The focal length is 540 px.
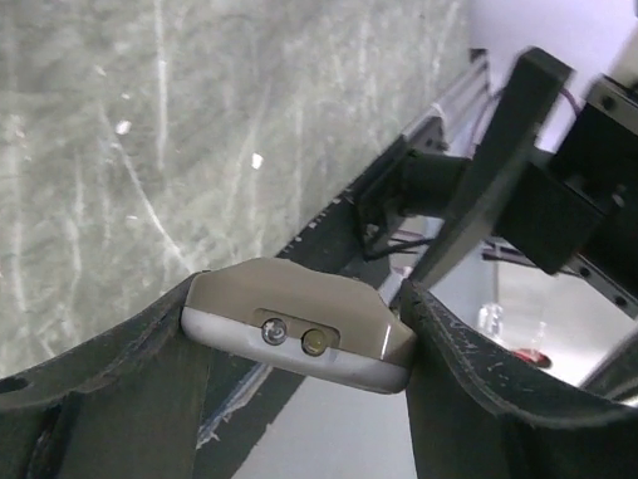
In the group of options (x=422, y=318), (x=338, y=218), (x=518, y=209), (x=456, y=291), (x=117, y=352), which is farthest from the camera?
(x=456, y=291)

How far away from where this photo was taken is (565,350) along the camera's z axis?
1.01 meters

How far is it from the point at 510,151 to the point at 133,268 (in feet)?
0.65

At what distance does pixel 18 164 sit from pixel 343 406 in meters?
0.38

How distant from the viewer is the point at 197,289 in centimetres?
12.0

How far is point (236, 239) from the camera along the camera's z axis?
356 millimetres

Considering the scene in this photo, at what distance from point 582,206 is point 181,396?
18.3cm

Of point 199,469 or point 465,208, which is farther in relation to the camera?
point 199,469

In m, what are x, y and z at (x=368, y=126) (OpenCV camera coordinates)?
(0.045, -0.101, 0.483)

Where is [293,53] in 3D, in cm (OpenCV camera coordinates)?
(-1.8, -13.0, 37.6)

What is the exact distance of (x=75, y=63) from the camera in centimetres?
24.5

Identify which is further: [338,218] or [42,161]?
[338,218]

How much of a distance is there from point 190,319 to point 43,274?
0.17 m

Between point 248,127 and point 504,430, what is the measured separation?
30.9 centimetres

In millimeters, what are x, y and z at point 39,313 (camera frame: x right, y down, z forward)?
(-128, 34, 251)

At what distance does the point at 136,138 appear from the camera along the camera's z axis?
10.98 inches

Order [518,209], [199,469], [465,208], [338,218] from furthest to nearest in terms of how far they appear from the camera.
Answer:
[338,218] → [199,469] → [518,209] → [465,208]

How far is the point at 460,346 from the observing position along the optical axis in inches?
3.72

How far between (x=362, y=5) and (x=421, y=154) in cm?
15.9

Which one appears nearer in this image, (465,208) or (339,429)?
(465,208)

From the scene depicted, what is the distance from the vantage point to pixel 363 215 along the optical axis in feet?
1.58

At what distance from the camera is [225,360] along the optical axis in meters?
0.37

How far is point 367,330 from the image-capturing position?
0.12 meters
